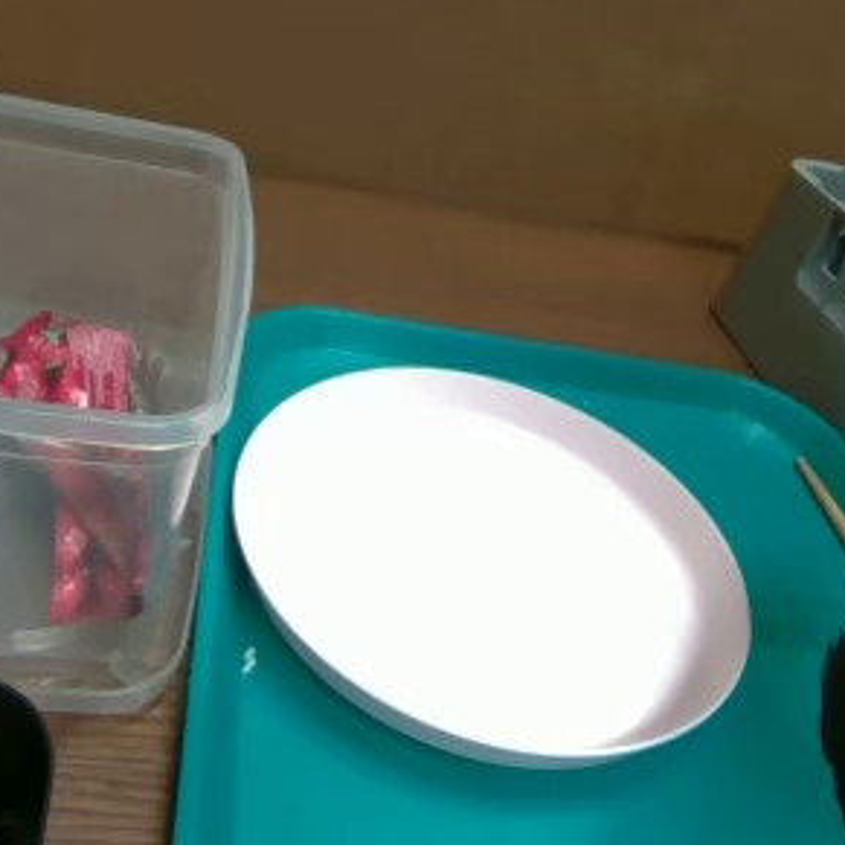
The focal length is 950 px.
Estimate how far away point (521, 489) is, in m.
0.382
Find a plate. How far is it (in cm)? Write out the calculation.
Pixel: (495, 564)
Edge pixels: (236, 475), (742, 665)
Span in pixels = sqrt((742 - 236)**2 + (665 - 475)**2) = 540 px
Physical span ~ 18.1 cm
Distance = focal length * physical span / span in pixels = 950 * 18.1 / 540 = 31.8 cm
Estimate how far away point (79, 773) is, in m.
0.247
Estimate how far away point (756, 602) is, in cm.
36.4
